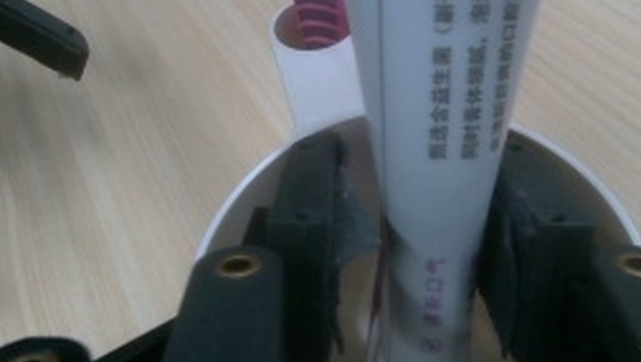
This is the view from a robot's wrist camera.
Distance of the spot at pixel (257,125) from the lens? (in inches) It's 9.7 in away.
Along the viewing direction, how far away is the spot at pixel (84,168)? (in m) 0.247 m, roughly.
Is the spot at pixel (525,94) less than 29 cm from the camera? yes
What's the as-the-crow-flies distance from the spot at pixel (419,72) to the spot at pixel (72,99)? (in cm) approx 25.4 cm
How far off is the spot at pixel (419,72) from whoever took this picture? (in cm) Around 5.8 cm.
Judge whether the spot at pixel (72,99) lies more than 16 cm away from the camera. yes
